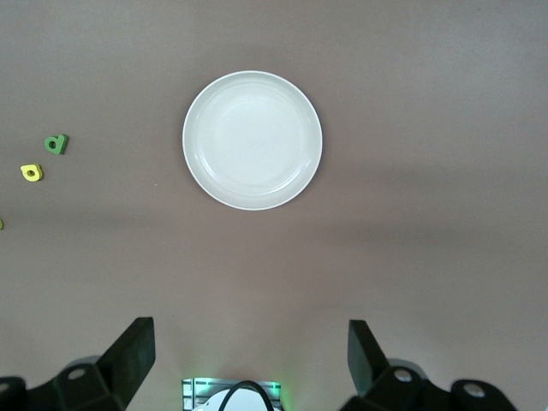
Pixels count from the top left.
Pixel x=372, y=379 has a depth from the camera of 4.5 inches.
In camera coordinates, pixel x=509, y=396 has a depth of 26.3 inches.
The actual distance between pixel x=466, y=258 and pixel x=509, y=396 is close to 13.9 inches.
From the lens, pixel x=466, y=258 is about 22.0 inches away.
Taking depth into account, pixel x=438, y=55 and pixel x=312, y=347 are 20.8 inches apart.
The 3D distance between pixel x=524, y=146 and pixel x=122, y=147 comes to 23.8 inches.
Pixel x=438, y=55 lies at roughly 17.8 inches from the camera.
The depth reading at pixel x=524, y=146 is 19.5 inches.
